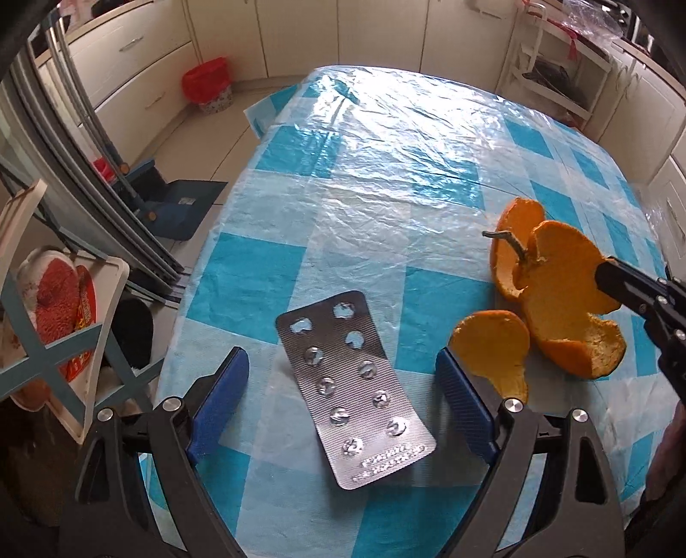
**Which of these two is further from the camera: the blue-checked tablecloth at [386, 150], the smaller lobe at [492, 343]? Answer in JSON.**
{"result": "blue-checked tablecloth"}

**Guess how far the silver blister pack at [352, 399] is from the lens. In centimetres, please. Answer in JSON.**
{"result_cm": 11.1}

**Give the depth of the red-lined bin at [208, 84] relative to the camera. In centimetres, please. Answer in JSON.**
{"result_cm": 85.0}

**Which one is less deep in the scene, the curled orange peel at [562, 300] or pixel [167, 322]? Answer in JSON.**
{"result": "curled orange peel at [562, 300]"}

